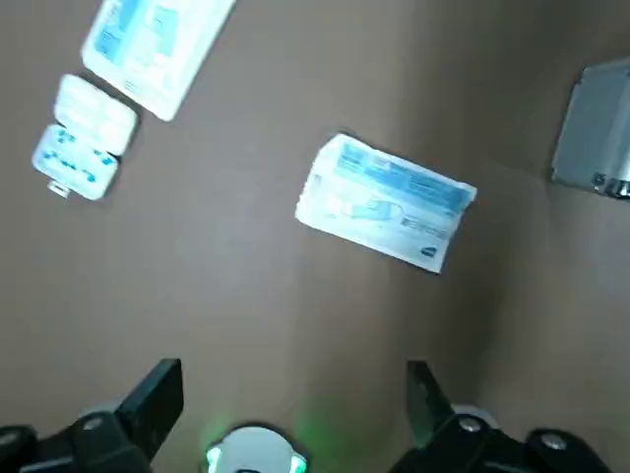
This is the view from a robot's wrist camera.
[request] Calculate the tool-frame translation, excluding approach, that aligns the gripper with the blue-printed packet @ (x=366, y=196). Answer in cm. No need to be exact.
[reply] 8 cm to the right; 6 cm up.
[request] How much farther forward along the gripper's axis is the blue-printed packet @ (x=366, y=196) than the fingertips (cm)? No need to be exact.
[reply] Approx. 43 cm.
